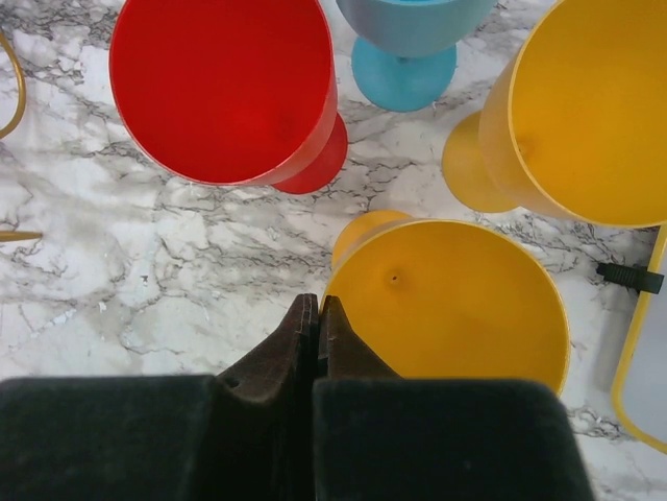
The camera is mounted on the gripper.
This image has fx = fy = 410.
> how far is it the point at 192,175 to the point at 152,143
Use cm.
2.1 centimetres.
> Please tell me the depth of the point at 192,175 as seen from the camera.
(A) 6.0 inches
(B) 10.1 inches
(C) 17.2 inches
A
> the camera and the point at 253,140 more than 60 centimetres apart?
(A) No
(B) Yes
A
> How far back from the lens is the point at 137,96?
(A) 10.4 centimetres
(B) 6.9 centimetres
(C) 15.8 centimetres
C
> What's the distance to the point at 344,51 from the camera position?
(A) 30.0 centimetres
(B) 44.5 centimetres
A
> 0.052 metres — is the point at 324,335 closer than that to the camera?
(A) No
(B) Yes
A
